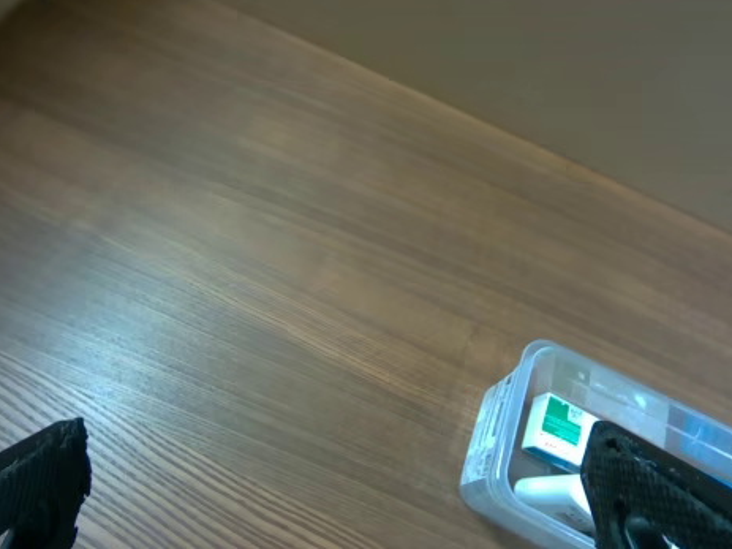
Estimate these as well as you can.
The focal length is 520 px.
- the container near [557, 372] fingertip range (millimetres): 375
